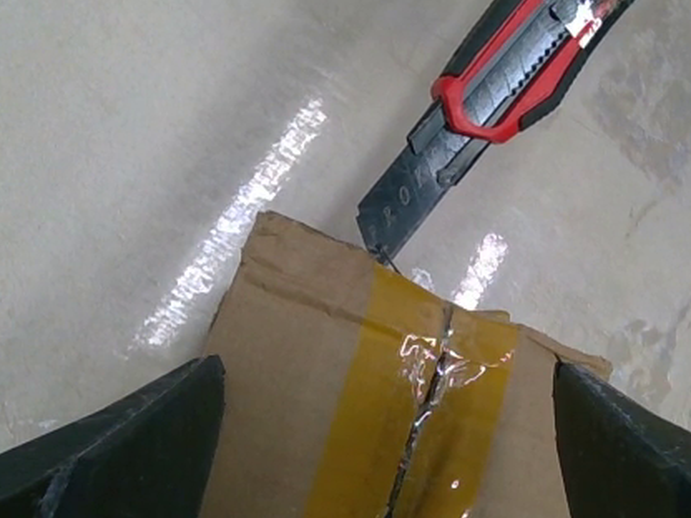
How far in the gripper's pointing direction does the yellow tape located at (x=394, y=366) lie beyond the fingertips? The yellow tape located at (x=394, y=366): 0.012 metres.
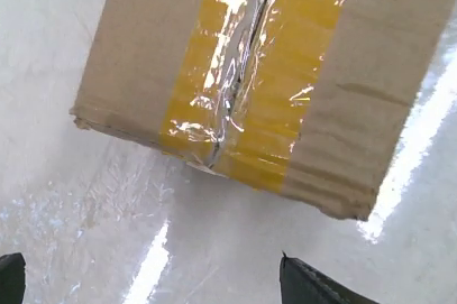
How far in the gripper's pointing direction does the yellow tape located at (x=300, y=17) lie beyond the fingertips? The yellow tape located at (x=300, y=17): 0.054 metres.
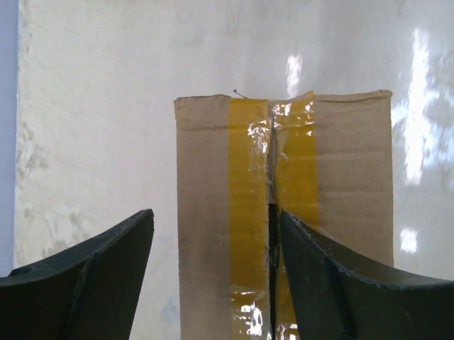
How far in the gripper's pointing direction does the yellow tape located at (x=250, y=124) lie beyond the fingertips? The yellow tape located at (x=250, y=124): 0.033 metres.
